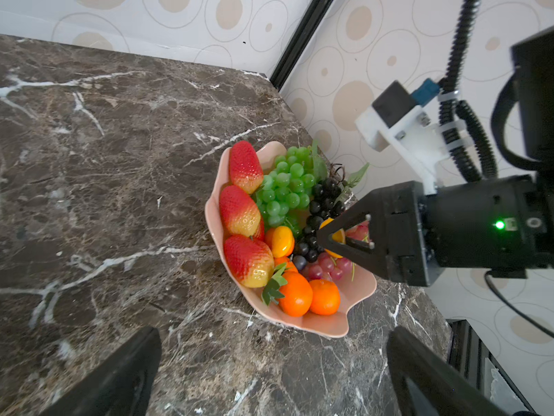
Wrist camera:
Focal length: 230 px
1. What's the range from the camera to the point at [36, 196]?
Estimated at 22 centimeters.
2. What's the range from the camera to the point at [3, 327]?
Estimated at 17 centimeters.
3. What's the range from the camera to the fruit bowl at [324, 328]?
Estimated at 25 centimeters.
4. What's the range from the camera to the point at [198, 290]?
Estimated at 25 centimeters.
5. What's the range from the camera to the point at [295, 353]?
Estimated at 28 centimeters.
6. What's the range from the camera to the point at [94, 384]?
Estimated at 6 centimeters.
